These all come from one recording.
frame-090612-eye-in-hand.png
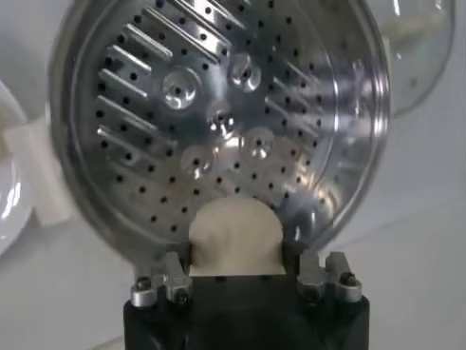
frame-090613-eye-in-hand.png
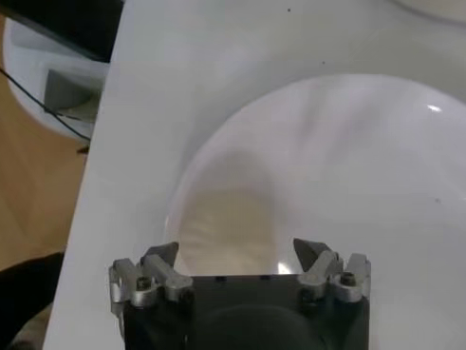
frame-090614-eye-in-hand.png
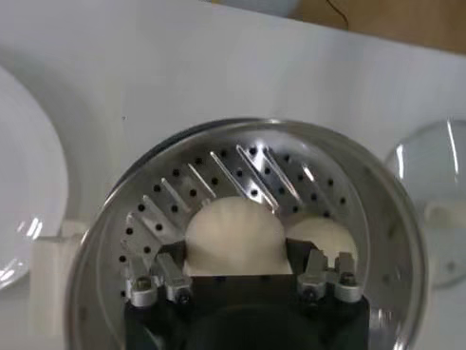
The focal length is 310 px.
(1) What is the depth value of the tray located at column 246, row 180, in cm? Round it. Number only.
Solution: 30
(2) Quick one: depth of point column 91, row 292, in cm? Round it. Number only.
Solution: 27
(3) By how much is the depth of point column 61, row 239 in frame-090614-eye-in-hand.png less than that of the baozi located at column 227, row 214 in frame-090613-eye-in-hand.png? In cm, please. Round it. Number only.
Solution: 4
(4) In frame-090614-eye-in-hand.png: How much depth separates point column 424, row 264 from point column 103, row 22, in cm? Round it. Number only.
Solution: 10
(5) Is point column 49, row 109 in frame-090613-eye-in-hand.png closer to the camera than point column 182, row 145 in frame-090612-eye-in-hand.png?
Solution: No
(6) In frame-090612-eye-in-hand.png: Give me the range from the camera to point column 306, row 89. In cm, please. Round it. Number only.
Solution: 35
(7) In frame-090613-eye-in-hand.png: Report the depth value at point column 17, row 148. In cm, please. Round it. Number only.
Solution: 115
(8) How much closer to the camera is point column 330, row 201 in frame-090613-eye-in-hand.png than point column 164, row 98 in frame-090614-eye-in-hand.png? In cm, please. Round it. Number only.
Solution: 14
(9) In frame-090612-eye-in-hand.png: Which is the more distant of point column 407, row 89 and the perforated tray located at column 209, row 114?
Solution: point column 407, row 89
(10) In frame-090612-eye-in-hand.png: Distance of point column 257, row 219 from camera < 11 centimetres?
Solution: No
